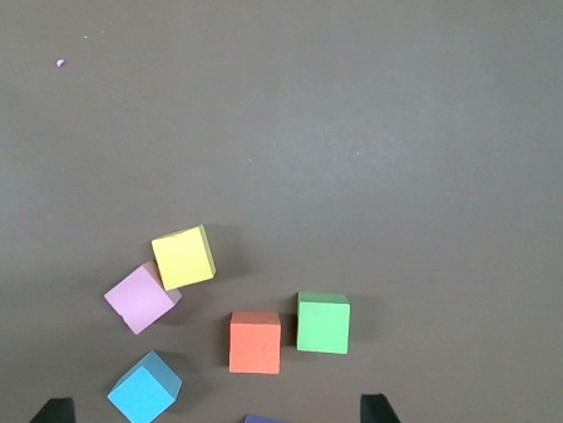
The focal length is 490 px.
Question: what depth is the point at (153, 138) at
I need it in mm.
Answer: approximately 614 mm

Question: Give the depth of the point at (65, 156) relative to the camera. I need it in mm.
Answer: approximately 609 mm

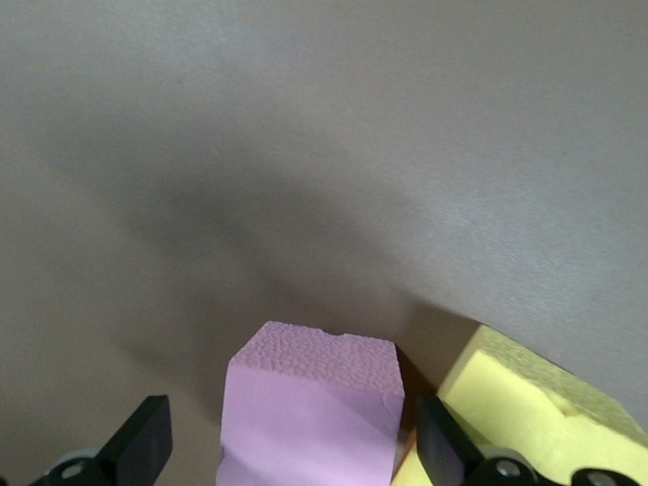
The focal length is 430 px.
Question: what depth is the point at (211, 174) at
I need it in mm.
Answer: approximately 196 mm

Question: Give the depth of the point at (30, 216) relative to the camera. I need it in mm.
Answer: approximately 208 mm

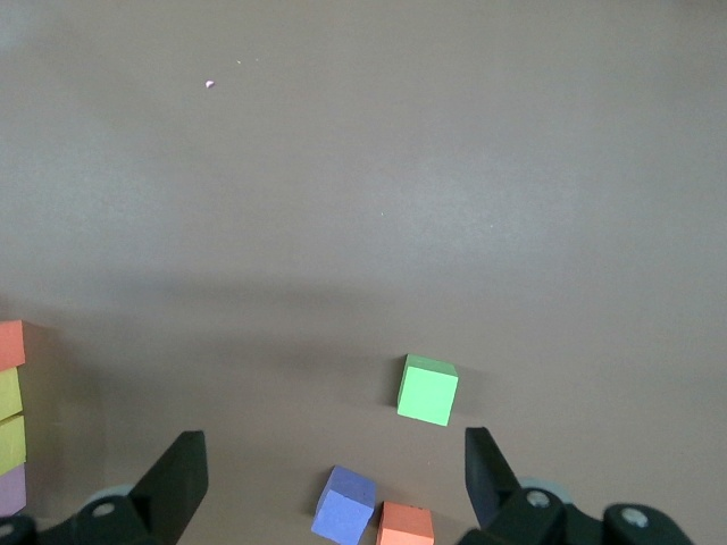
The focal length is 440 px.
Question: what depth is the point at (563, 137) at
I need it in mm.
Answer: approximately 537 mm

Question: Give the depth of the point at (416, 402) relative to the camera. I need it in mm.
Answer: approximately 510 mm

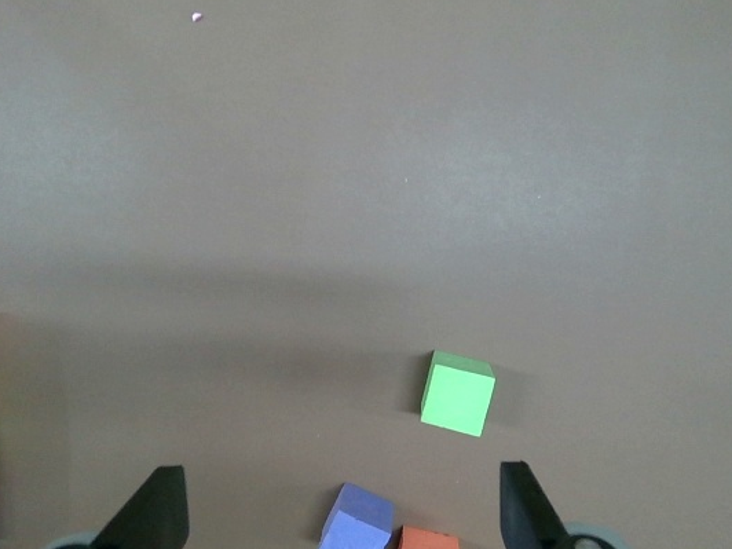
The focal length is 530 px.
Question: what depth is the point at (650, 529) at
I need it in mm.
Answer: approximately 566 mm

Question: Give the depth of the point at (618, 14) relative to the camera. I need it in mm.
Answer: approximately 517 mm

